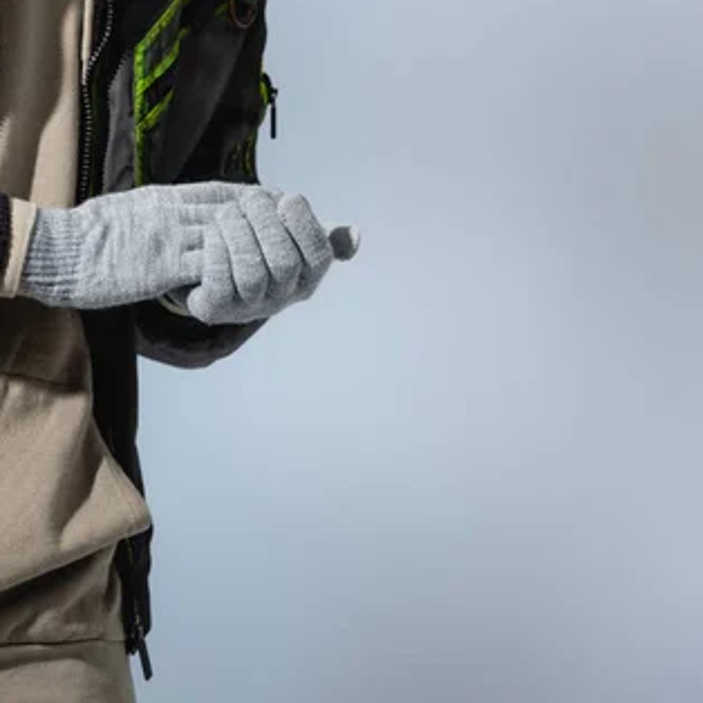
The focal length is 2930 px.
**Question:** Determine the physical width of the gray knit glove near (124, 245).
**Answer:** 0.3 feet.

